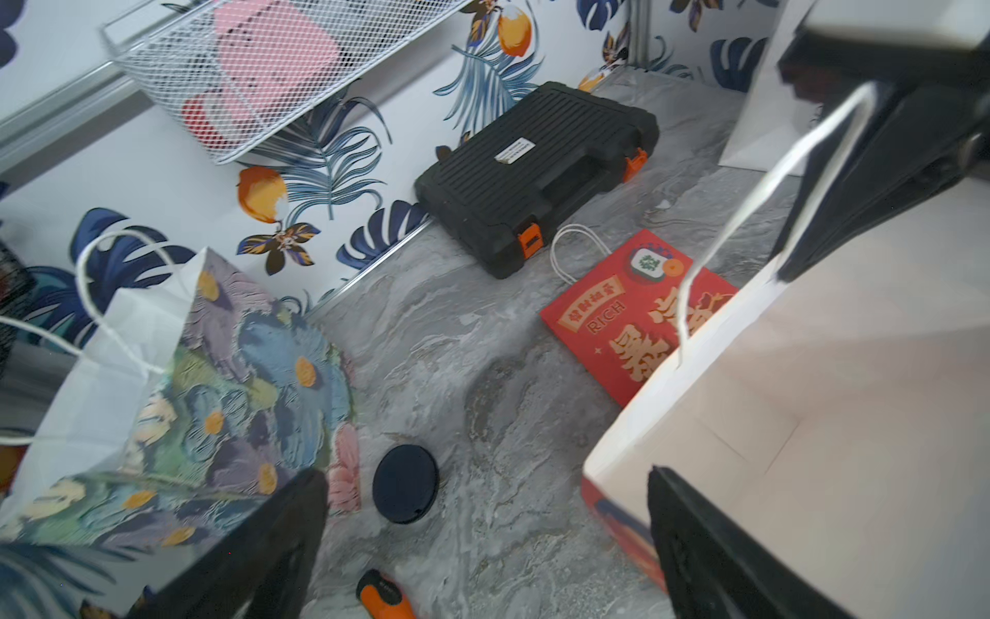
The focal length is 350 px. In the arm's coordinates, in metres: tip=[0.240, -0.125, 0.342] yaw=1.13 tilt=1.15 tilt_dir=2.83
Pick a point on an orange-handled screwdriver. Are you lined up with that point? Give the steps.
Orange-handled screwdriver: at (379, 594)
Where the gripper would land, going straight down: (579, 555)
Gap right in the image: about -0.204 m
Gap up in the image: about -0.030 m
Image right, in the arm's axes = (cos(yaw), sin(yaw)) = (cos(1.13), sin(1.13)) = (0.427, 0.904)
Image up, in the arm's axes = (-sin(yaw), cos(yaw)) = (-0.904, 0.427)
Move = gap right * image right + gap up * image up = -0.204 * (0.427, 0.904) + (-0.030) * (-0.904, 0.427) = (-0.060, -0.197) m
Goal = tip + move = (0.240, -0.125) + (-0.060, -0.197) = (0.180, -0.322) m
Distance to move = sqrt((-0.060)^2 + (-0.197)^2) = 0.206 m
Lined up (within 0.02 m)? 0.206 >= 0.02, so no
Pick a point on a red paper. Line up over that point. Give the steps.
Red paper: at (610, 316)
Where the gripper would land, going straight down: (579, 555)
Gap right in the image: about 0.081 m
Gap up in the image: about 0.245 m
Image right, in the arm's axes = (cos(yaw), sin(yaw)) = (cos(1.13), sin(1.13)) = (0.427, 0.904)
Image up, in the arm's axes = (-sin(yaw), cos(yaw)) = (-0.904, 0.427)
Move = gap right * image right + gap up * image up = 0.081 * (0.427, 0.904) + 0.245 * (-0.904, 0.427) = (-0.187, 0.178) m
Goal = tip + move = (0.240, -0.125) + (-0.187, 0.178) = (0.053, 0.053) m
Distance to move = sqrt((-0.187)^2 + 0.178^2) = 0.258 m
Lined up before moving (within 0.02 m)? 0.258 >= 0.02, so no
